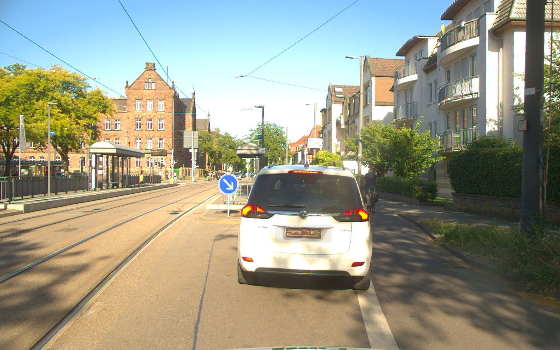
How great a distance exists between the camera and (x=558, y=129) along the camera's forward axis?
57.6 ft

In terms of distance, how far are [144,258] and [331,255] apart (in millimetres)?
4152

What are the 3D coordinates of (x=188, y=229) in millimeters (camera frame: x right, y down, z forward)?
(-2582, 1470, 12705)

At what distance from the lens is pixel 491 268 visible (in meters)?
8.06

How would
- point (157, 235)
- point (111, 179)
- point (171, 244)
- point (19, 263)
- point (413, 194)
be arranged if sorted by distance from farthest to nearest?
1. point (111, 179)
2. point (413, 194)
3. point (157, 235)
4. point (171, 244)
5. point (19, 263)

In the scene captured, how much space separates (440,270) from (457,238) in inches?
123

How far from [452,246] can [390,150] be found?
66.8ft

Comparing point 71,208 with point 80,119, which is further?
point 80,119

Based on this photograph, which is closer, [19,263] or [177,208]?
[19,263]

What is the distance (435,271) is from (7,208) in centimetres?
1563

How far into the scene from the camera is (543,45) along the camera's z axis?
341 inches

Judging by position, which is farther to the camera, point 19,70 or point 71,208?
point 19,70

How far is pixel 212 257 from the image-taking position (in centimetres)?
861

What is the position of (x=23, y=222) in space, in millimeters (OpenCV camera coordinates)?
(-8168, 1485, 14731)

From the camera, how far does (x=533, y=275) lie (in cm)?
678

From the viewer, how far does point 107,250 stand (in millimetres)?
9174

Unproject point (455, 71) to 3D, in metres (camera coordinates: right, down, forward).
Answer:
(10.50, -5.93, 29.02)

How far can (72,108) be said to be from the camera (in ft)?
175

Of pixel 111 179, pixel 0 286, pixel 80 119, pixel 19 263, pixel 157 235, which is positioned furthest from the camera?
pixel 80 119

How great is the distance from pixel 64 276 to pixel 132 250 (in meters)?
2.47

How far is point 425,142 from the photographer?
95.8ft

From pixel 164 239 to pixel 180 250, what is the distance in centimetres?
176

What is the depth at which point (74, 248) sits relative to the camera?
9.36m
